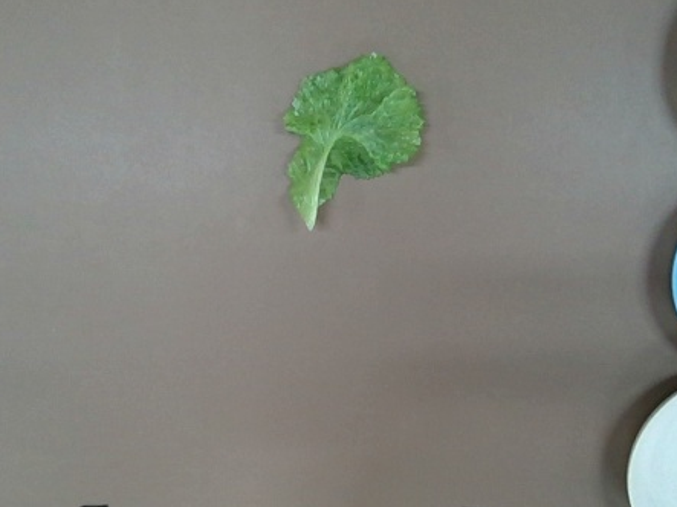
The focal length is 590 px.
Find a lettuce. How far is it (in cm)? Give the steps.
Location: (356, 113)
Endpoints: (288, 168), (407, 83)
Span in pixels = √((407 − 288)² + (168 − 83)²) = 146 px
Real span ≈ 13.9 cm
Depth = focal length × real span ÷ span in pixels = 590 × 13.9 ÷ 146 = 56.2 cm
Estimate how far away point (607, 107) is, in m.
0.567
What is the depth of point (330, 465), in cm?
65.1
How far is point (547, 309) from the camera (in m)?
0.608
